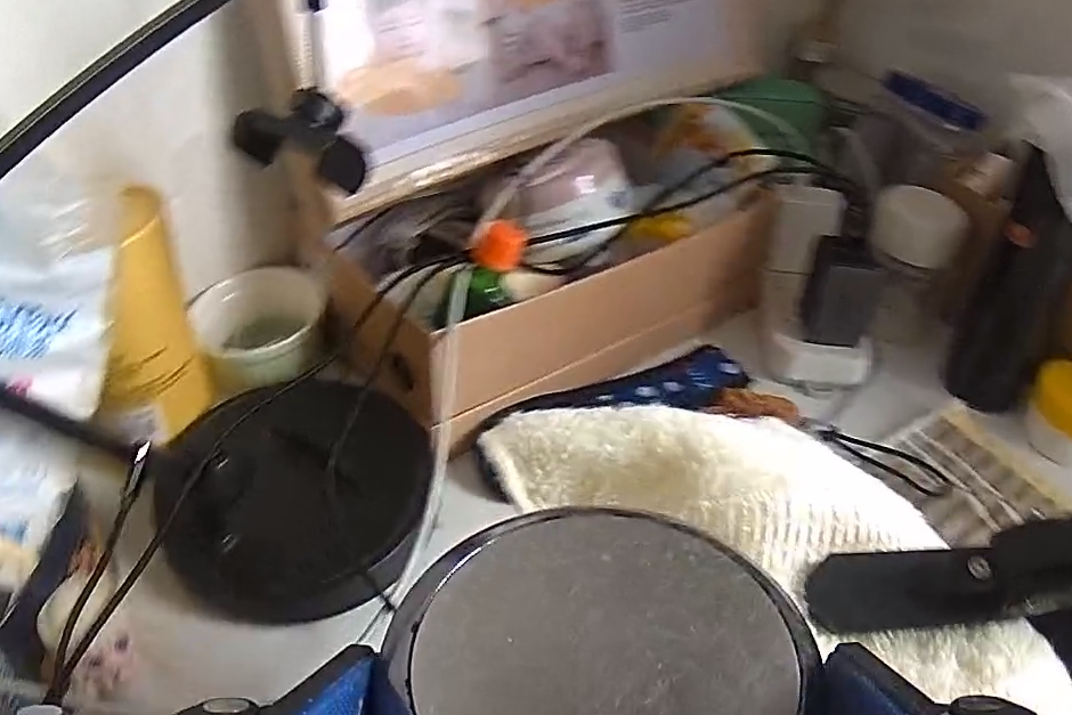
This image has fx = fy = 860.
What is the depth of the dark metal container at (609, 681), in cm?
13.1
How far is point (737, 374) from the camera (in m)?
0.565
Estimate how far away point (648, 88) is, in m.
0.590
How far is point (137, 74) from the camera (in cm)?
40.2
